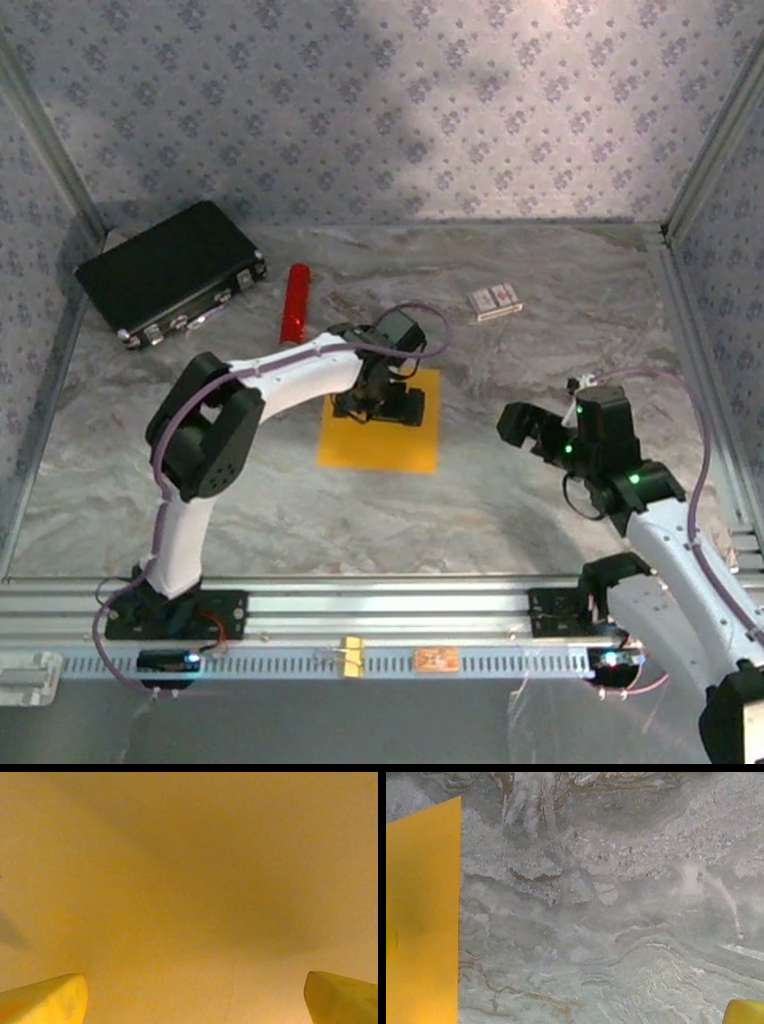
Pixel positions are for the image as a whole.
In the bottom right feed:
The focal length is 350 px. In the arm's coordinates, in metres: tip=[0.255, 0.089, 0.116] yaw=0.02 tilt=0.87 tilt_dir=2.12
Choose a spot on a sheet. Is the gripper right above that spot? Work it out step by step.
Sheet: pixel (416, 931)
Going straight down, the gripper lands at: (656, 1002)
Error right in the picture ≈ -0.182 m
Error up in the picture ≈ 0.054 m
Picture right, in the arm's axes = (cos(yaw), sin(yaw)) = (cos(0.02), sin(0.02)) = (1.000, 0.020)
Picture up, in the arm's axes = (-sin(yaw), cos(yaw)) = (-0.020, 1.000)
Move = error right × picture right + error up × picture up = -0.182 × (1.000, 0.020) + 0.054 × (-0.020, 1.000) = (-0.183, 0.050) m
Target = tip + move = (0.255, 0.089) + (-0.183, 0.050) = (0.072, 0.139) m
Distance to move = √((-0.183)² + 0.050²) = 0.190 m
Lined up (within 0.02 m)? 0.190 ≥ 0.02, so no
